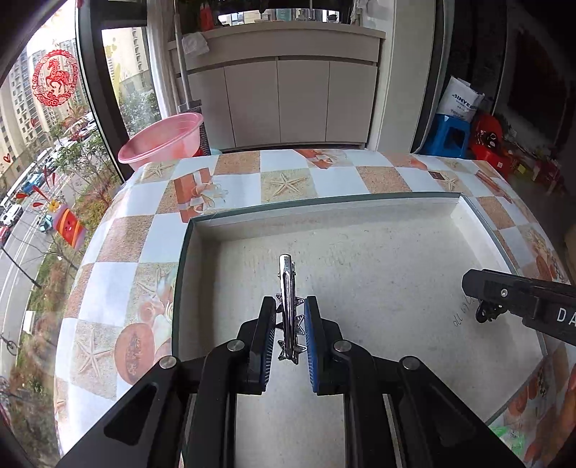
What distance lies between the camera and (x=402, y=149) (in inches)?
48.02

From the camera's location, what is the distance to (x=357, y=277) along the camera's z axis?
17.1cm

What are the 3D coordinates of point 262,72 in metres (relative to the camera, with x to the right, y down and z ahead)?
(-0.152, -0.934, 0.921)

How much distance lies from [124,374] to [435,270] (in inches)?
11.00

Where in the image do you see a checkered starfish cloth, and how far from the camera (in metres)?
[288,184], 0.254 metres

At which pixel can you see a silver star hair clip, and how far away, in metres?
[287,292], 0.128 metres

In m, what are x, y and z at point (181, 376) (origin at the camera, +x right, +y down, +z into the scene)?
(-0.040, 0.048, 0.065)

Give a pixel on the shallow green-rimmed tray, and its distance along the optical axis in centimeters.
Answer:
(360, 202), 18.8 centimeters

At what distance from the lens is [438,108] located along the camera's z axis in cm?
100.7

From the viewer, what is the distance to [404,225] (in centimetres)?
20.6

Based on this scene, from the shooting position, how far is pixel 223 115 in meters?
1.109

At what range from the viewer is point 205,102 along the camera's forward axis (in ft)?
3.331

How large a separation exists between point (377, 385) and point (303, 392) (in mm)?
82

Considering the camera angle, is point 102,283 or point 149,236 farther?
point 149,236

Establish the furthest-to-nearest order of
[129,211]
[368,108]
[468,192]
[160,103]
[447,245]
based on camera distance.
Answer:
1. [368,108]
2. [160,103]
3. [468,192]
4. [129,211]
5. [447,245]

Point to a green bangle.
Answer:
(511, 437)

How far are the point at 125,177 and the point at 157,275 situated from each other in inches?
38.92

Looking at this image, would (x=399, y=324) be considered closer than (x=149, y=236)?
Yes

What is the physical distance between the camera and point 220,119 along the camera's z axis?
1127 mm

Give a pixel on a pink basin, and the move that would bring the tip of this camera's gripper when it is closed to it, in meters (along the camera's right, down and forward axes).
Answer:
(162, 139), offset (-0.599, -0.537, 0.697)

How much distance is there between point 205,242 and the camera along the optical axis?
184mm

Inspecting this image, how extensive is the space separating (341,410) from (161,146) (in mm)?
808
